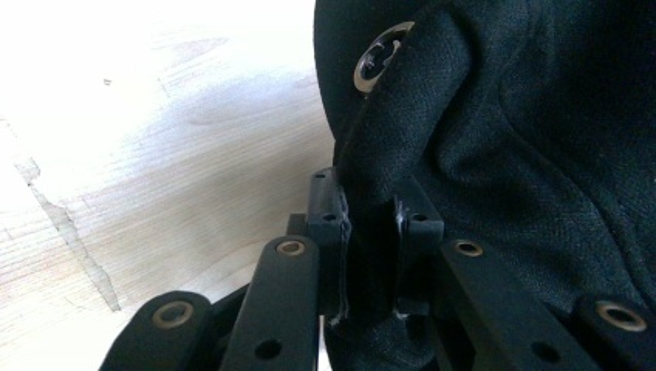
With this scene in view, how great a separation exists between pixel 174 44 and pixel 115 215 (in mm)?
130

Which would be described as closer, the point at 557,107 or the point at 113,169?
the point at 557,107

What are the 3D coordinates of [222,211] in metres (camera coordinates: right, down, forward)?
(-0.077, 0.019, 0.248)

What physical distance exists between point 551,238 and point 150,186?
0.23 m

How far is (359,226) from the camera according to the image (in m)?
0.09

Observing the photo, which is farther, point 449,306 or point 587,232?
point 587,232

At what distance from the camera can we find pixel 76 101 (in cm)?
21.5

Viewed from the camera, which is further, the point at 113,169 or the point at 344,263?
the point at 113,169

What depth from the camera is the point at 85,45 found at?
0.22 meters

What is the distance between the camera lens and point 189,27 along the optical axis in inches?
9.94

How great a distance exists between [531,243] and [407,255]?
0.05m

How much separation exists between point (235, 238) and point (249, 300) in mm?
200

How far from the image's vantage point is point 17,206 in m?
0.20

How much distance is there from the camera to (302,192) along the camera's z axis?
0.28m

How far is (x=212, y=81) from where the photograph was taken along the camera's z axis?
256 mm

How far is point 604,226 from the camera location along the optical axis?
0.10 meters

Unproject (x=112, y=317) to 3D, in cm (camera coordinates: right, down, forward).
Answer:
(-13.6, 8.5, 21.1)

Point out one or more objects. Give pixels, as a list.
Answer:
- silver eyelet [379, 62]
